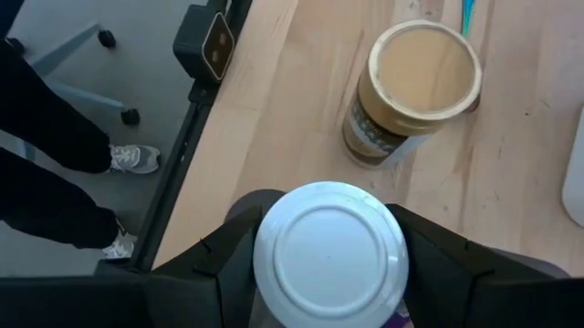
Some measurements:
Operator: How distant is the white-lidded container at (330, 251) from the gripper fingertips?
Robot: 0.026 m
